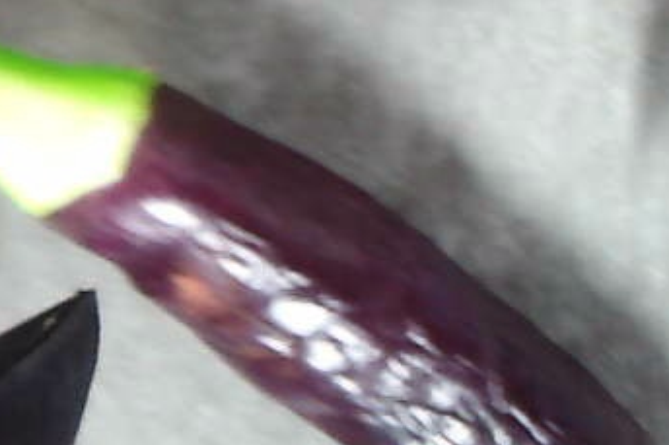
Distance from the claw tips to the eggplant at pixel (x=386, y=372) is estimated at 1.0 centimetres.
